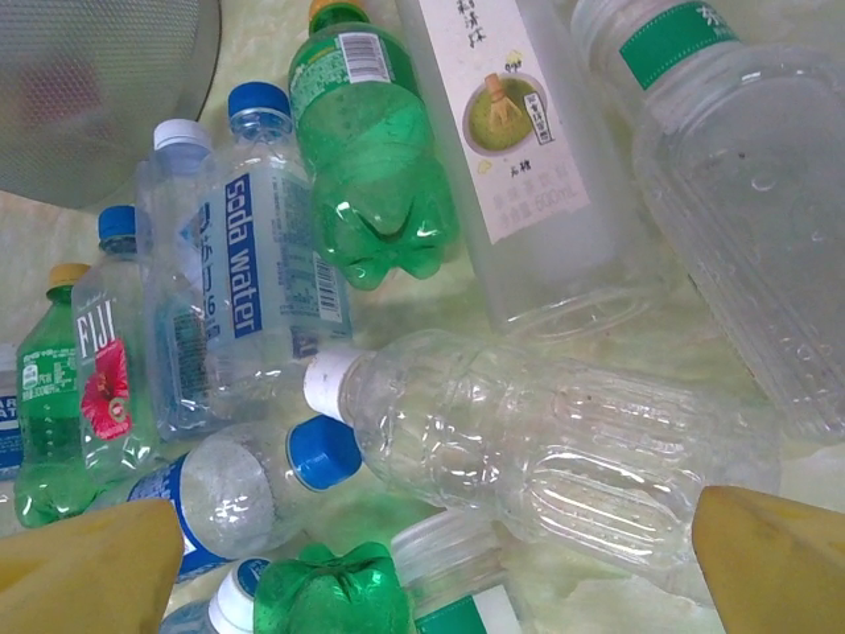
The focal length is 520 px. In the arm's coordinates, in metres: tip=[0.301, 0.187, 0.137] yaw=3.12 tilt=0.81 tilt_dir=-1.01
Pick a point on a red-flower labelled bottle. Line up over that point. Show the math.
Red-flower labelled bottle: pixel (115, 412)
Where the gripper would land: (548, 483)
Gap right in the picture ≈ -0.224 m
Gap up in the picture ≈ 0.027 m
Picture right, in the arm's axes = (cos(yaw), sin(yaw)) = (cos(3.12), sin(3.12)) = (-1.000, 0.022)
Picture up, in the arm's axes = (-sin(yaw), cos(yaw)) = (-0.022, -1.000)
Move = gap right × picture right + gap up × picture up = -0.224 × (-1.000, 0.022) + 0.027 × (-0.022, -1.000) = (0.223, -0.032) m
Target = tip + move = (0.301, 0.187) + (0.223, -0.032) = (0.524, 0.155) m
Length of the move = √(0.223² + (-0.032)²) = 0.225 m
Lined up to begin with (within 0.02 m)? 0.225 ≥ 0.02, so no
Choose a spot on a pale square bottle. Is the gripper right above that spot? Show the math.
Pale square bottle: pixel (737, 122)
Where the gripper would land: (548, 483)
Gap right in the picture ≈ 0.060 m
Gap up in the picture ≈ 0.096 m
Picture right, in the arm's axes = (cos(yaw), sin(yaw)) = (cos(3.12), sin(3.12)) = (-1.000, 0.022)
Picture up, in the arm's axes = (-sin(yaw), cos(yaw)) = (-0.022, -1.000)
Move = gap right × picture right + gap up × picture up = 0.060 × (-1.000, 0.022) + 0.096 × (-0.022, -1.000) = (-0.062, -0.095) m
Target = tip + move = (0.301, 0.187) + (-0.062, -0.095) = (0.239, 0.092) m
Length of the move = √((-0.062)² + (-0.095)²) = 0.113 m
Lined up (within 0.02 m)? 0.113 ≥ 0.02, so no
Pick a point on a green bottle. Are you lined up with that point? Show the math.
Green bottle: pixel (383, 208)
Where the gripper would land: (548, 483)
Gap right in the picture ≈ -0.056 m
Gap up in the picture ≈ 0.098 m
Picture right, in the arm's axes = (cos(yaw), sin(yaw)) = (cos(3.12), sin(3.12)) = (-1.000, 0.022)
Picture up, in the arm's axes = (-sin(yaw), cos(yaw)) = (-0.022, -1.000)
Move = gap right × picture right + gap up × picture up = -0.056 × (-1.000, 0.022) + 0.098 × (-0.022, -1.000) = (0.054, -0.099) m
Target = tip + move = (0.301, 0.187) + (0.054, -0.099) = (0.355, 0.088) m
Length of the move = √(0.054² + (-0.099)²) = 0.113 m
Lined up (within 0.02 m)? 0.113 ≥ 0.02, so no
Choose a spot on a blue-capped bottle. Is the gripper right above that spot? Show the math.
Blue-capped bottle: pixel (277, 303)
Where the gripper would land: (548, 483)
Gap right in the picture ≈ -0.111 m
Gap up in the picture ≈ 0.070 m
Picture right, in the arm's axes = (cos(yaw), sin(yaw)) = (cos(3.12), sin(3.12)) = (-1.000, 0.022)
Picture up, in the arm's axes = (-sin(yaw), cos(yaw)) = (-0.022, -1.000)
Move = gap right × picture right + gap up × picture up = -0.111 × (-1.000, 0.022) + 0.070 × (-0.022, -1.000) = (0.109, -0.072) m
Target = tip + move = (0.301, 0.187) + (0.109, -0.072) = (0.410, 0.115) m
Length of the move = √(0.109² + (-0.072)²) = 0.131 m
Lined up (within 0.02 m)? 0.131 ≥ 0.02, so no
